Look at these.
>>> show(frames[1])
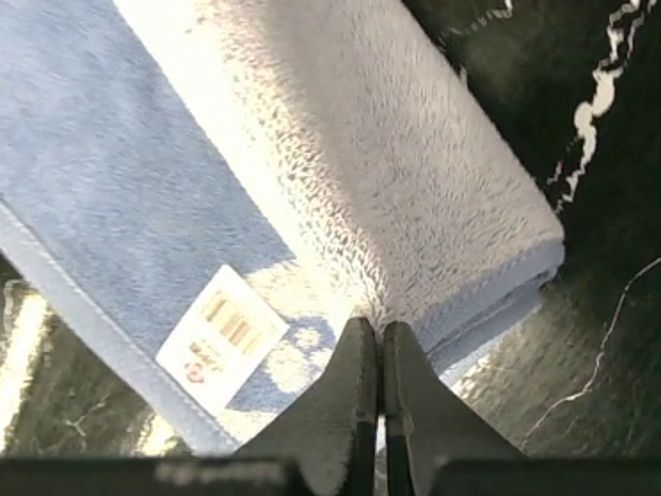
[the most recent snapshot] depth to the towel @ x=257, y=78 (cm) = 16.3
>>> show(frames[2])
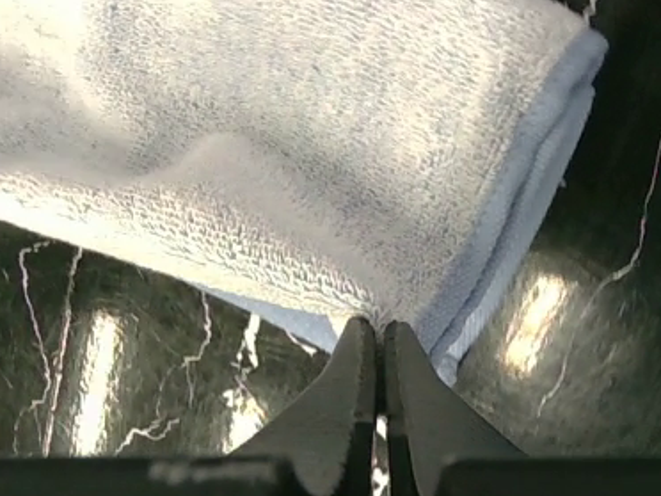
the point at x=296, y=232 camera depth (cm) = 16.4
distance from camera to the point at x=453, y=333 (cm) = 17.0
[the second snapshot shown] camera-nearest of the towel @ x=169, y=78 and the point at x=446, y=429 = point at x=446, y=429
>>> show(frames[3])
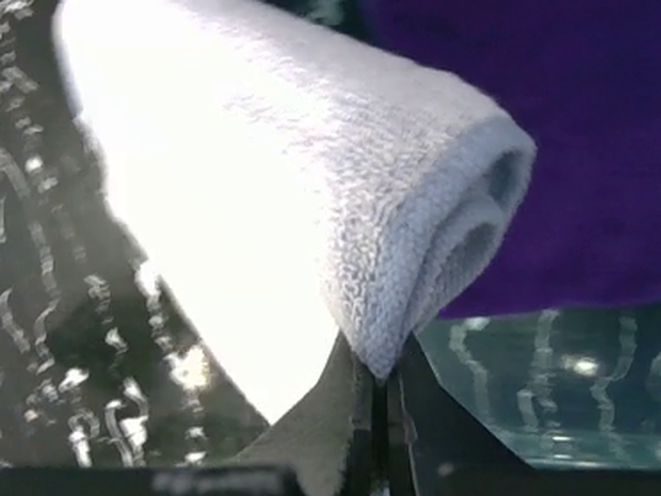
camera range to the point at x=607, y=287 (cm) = 26.6
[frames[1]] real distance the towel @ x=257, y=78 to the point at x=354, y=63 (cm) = 2.6
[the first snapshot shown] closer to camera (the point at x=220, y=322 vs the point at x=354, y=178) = point at x=354, y=178
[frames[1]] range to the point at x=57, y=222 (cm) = 25.8
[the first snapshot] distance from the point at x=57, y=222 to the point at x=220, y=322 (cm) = 7.2
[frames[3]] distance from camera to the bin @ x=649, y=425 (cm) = 30.3
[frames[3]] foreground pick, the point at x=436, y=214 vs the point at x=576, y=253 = point at x=436, y=214
